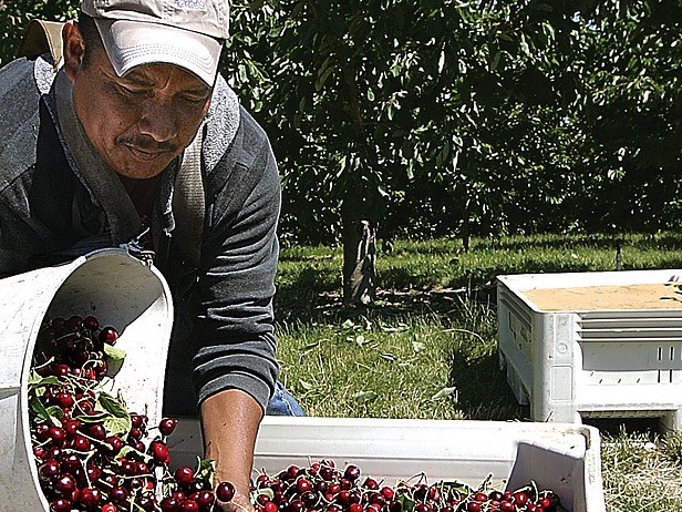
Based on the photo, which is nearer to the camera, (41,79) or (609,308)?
(41,79)

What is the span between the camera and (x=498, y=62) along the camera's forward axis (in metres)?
6.00

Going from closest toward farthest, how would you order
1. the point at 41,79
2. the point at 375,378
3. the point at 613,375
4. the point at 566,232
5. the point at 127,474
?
the point at 127,474
the point at 41,79
the point at 613,375
the point at 375,378
the point at 566,232

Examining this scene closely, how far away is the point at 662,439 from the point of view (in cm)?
364

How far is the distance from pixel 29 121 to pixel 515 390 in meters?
2.93

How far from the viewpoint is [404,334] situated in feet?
18.4

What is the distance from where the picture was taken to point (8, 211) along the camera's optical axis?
1.73 meters

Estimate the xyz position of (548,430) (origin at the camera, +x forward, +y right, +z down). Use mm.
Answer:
(2025, 467, 392)

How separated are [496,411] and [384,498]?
2.28 meters

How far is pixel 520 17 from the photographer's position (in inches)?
255

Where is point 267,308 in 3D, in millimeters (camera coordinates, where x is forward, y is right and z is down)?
(2089, -167, 121)

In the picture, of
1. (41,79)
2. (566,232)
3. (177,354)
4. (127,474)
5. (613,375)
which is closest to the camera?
(127,474)

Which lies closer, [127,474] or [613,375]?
[127,474]

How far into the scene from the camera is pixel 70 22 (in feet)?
5.50

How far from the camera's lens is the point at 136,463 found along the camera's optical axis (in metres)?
1.45

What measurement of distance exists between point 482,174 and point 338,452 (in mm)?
6139

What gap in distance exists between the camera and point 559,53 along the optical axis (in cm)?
681

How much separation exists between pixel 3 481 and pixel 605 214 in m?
18.5

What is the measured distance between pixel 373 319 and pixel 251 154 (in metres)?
4.48

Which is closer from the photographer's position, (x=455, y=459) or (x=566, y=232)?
(x=455, y=459)

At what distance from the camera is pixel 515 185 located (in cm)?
1850

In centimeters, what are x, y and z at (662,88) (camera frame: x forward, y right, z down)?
(943, 328, -170)

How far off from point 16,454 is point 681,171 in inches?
637
